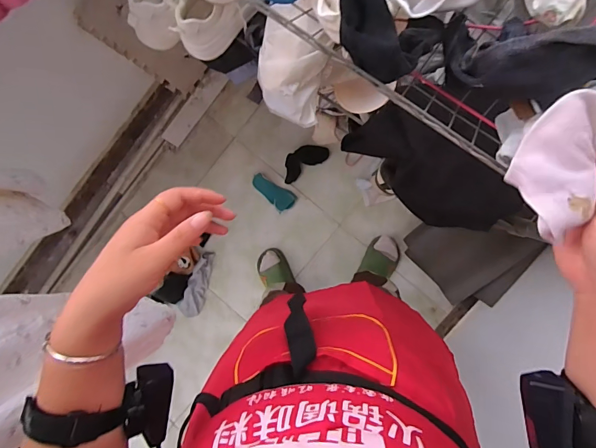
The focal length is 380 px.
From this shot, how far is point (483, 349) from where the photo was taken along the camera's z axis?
116.7 cm

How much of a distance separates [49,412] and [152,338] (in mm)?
394

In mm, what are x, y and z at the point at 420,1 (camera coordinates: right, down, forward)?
(133, -242, 408)

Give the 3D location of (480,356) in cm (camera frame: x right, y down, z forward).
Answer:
(54.8, 39.5, 116.9)

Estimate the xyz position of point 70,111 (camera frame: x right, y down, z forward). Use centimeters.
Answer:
(-64.5, -31.8, 105.8)

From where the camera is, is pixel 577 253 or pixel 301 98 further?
pixel 301 98

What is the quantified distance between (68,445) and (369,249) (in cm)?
112.9

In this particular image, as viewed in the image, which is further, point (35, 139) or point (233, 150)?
point (233, 150)

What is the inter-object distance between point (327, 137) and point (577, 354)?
83.0cm

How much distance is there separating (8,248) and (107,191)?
817 millimetres

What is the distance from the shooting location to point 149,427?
35.9cm

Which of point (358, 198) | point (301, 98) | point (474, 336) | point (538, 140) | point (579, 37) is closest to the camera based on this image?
point (538, 140)

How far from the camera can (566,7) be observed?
35.9cm

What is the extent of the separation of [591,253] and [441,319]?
1.12 meters

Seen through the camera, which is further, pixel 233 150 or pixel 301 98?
pixel 233 150

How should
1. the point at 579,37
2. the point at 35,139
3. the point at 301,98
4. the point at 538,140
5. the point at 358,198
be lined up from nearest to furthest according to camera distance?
the point at 538,140
the point at 579,37
the point at 301,98
the point at 35,139
the point at 358,198

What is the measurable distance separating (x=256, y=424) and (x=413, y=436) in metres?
0.13

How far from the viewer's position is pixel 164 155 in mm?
1416

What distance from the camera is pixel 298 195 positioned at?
1.38 meters

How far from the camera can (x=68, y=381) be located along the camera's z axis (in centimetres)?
30.6

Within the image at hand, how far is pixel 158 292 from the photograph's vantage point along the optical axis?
136.1 cm

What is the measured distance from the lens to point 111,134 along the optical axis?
127.6 centimetres

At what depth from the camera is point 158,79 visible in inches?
48.99
